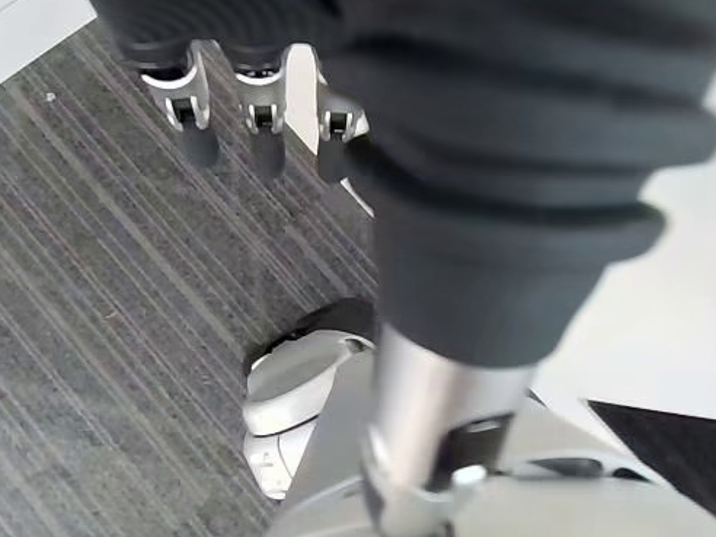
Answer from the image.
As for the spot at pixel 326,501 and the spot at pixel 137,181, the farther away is the spot at pixel 137,181.
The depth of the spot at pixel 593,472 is 10 centimeters.
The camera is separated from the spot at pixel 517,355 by 7 centimeters.
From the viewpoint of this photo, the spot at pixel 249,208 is 64 centimeters away.
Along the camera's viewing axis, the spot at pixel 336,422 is 17 centimeters out.
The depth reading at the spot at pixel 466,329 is 6 centimeters.
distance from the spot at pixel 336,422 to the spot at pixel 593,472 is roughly 9 centimeters
